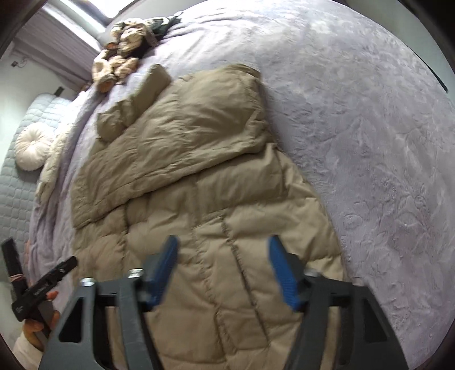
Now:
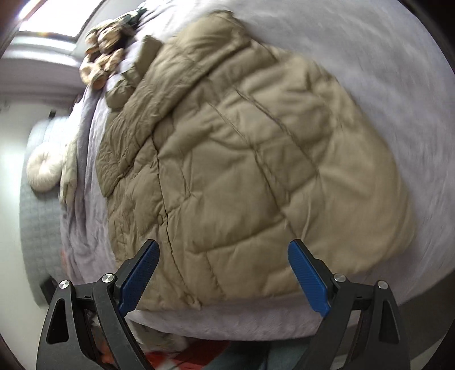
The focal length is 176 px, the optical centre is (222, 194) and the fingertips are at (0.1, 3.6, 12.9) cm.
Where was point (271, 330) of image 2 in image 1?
out of view
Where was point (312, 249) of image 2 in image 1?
out of view
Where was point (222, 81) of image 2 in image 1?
[210, 197]
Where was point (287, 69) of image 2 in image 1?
[293, 216]
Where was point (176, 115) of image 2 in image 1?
[152, 203]
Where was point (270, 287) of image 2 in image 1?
out of view
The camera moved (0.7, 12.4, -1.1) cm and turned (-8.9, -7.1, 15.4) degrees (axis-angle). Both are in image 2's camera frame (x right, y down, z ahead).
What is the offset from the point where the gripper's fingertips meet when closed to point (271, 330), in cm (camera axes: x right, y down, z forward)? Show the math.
Same point in image 1: out of view, so can't triangulate
Depth ≈ 17.5 cm
Right of the camera ≈ 6.5 cm
Down from the camera ≈ 18.2 cm
From the fingertips = (right, down, depth) − fingertips = (6.5, 18.2, 17.5) − (0.1, 3.6, 12.9) = (6.4, 14.6, 4.6) cm
Would closing now pinch that exact spot? no
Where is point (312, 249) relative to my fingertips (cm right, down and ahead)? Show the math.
Same point in image 1: out of view, so can't triangulate
Depth ≈ 13.2 cm
Right of the camera ≈ 7.8 cm
Down from the camera ≈ 4.8 cm
From the fingertips = (right, down, depth) − fingertips = (7.8, 4.8, 13.2) − (0.1, 3.6, 12.9) = (7.7, 1.2, 0.3) cm
Would closing now pinch that exact spot? no
